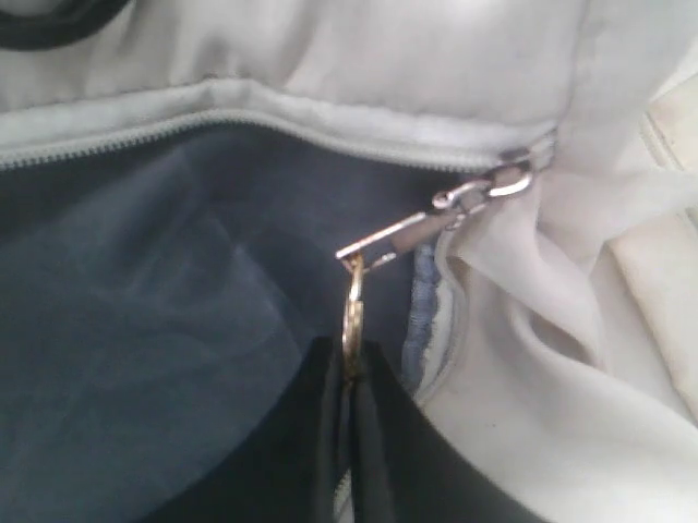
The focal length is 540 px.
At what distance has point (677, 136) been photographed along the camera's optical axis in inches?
8.11

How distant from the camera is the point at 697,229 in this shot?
20.6cm

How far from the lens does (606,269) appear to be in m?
0.204

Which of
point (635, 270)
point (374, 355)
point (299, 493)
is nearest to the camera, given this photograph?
point (299, 493)

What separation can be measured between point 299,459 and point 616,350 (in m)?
0.173

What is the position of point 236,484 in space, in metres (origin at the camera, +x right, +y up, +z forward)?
(-0.014, -0.030, 0.066)

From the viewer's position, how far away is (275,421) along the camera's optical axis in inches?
3.28

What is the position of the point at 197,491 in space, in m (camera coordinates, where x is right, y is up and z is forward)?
(-0.018, -0.030, 0.064)

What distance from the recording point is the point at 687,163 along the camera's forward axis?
206mm

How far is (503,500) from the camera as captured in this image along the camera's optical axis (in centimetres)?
6.5

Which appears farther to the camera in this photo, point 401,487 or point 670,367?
point 670,367

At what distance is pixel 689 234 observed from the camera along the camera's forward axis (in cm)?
20.6

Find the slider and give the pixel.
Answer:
[481, 196]

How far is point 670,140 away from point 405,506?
0.196m

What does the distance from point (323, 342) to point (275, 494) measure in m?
0.051

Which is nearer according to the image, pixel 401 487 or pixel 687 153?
pixel 401 487

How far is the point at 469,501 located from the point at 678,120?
196 mm

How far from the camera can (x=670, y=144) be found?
0.205 m
